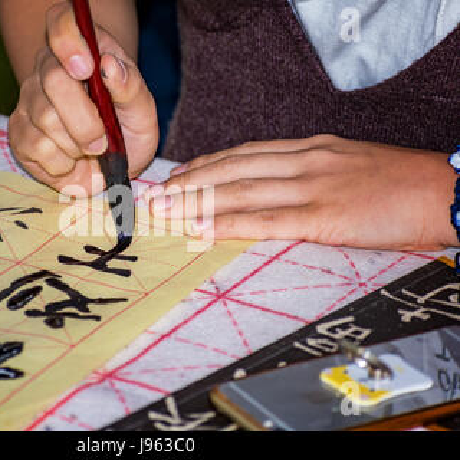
**Question:** Between the spot at x=66, y=102 and the metal clasp at x=365, y=360, which is nearer the lens?
**Answer:** The metal clasp at x=365, y=360

**Question:** Tell me the distance between the camera and the spot at x=245, y=164.
**Answer:** 71 cm

**Question:** What's the range from the camera to the spot at x=180, y=276?
**Answer:** 63 cm

**Question:** In this picture, how far from the camera is the spot at x=437, y=393?
**Answer:** 53 cm

**Question:** Measure how far the spot at x=437, y=393 and the metal clasp at x=365, y=360 are from each other.
**Answer:** 3 cm

**Question:** Measure the straight-line distance from the spot at x=245, y=164 to the spot at x=180, y=276.
**Answer:** 11 cm

